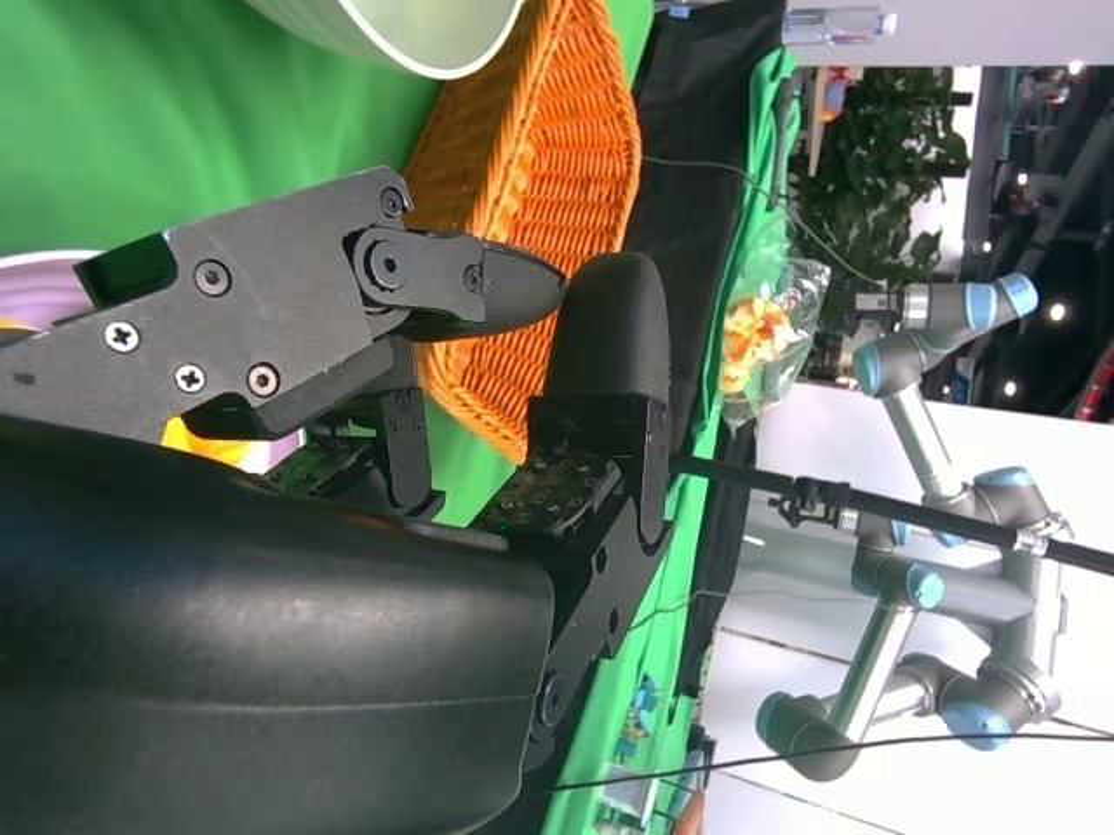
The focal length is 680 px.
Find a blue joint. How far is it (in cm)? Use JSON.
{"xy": [1022, 294], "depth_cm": 109.7}
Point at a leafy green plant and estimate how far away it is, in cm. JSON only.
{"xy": [888, 155], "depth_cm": 400.8}
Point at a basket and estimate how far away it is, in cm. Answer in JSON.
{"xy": [559, 174], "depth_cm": 53.1}
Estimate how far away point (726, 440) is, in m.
1.09
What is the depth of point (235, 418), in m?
0.10
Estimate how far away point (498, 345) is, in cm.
48.9
